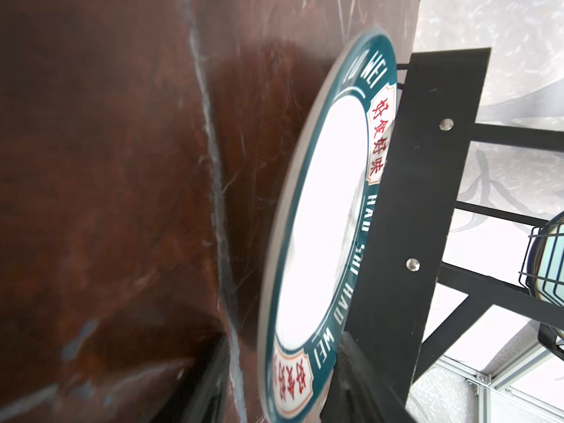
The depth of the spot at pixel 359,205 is 211mm.
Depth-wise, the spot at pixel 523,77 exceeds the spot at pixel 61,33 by 287mm.
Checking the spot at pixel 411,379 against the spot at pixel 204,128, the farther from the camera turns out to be the spot at pixel 411,379.
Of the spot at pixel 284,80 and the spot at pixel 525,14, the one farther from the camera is the spot at pixel 525,14.
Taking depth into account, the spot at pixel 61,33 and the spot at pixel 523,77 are 494mm apart.
